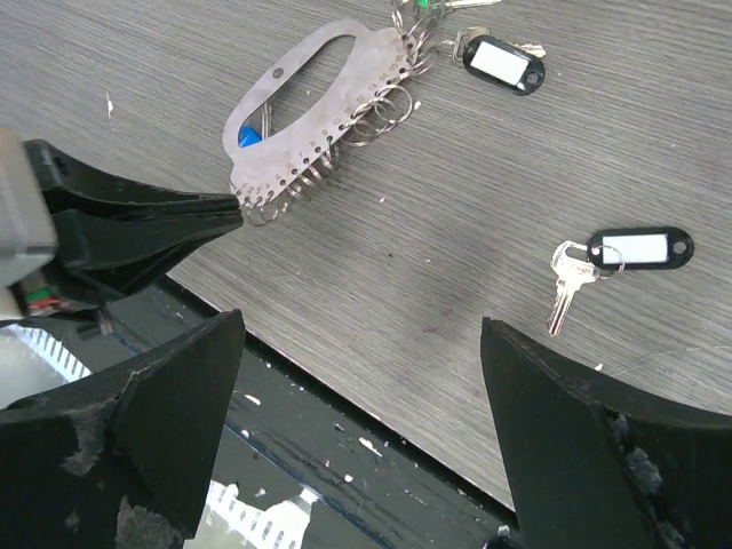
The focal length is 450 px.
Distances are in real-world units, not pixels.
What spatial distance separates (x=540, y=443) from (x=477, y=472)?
0.605ft

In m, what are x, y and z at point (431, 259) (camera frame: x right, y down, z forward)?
(0.039, -0.009, 0.273)

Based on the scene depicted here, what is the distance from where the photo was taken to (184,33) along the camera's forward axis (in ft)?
1.14

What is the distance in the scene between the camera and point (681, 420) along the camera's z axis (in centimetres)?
6.6

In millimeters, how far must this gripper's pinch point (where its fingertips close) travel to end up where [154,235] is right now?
122

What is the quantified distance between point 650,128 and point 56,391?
26.8cm

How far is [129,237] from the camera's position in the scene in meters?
0.20

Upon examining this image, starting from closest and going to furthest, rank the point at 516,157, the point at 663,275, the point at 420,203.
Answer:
the point at 663,275, the point at 516,157, the point at 420,203

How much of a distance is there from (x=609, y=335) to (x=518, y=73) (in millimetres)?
152

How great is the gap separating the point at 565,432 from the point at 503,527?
210mm

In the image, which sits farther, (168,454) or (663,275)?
(663,275)

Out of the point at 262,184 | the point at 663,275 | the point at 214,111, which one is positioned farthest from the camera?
the point at 214,111

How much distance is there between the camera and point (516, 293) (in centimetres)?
25.4

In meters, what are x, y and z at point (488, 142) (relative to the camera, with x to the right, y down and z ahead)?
(0.070, -0.076, 0.259)

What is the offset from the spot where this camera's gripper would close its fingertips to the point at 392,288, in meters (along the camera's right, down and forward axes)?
(0.019, -0.009, 0.134)

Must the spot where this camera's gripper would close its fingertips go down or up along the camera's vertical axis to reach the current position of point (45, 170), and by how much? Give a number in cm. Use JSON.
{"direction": "up", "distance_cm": 5.6}

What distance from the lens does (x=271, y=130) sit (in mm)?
317

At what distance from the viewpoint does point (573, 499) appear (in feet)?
0.28

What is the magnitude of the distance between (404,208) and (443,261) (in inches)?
1.62

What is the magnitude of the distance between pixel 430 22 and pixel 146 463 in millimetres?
278

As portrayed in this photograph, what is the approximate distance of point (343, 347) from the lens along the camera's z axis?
0.973 ft

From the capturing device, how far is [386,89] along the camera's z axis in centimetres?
28.3

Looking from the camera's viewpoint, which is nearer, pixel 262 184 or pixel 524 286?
pixel 524 286

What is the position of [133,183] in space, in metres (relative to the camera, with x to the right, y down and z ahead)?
(-0.112, -0.043, 0.212)

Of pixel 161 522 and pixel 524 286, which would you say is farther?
pixel 524 286

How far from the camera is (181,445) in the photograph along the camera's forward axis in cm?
10.3

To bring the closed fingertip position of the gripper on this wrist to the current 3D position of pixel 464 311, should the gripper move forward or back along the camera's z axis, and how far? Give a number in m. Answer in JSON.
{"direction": "forward", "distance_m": 0.116}
